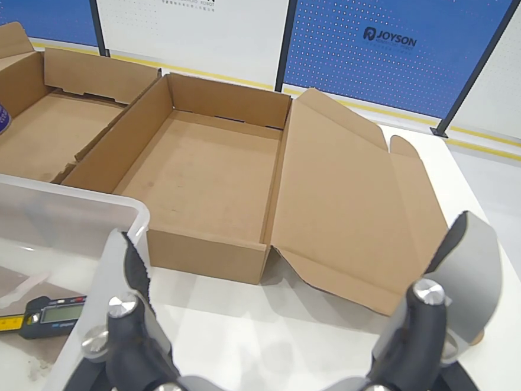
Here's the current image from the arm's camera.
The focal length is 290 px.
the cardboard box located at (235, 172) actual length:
47.5 centimetres.
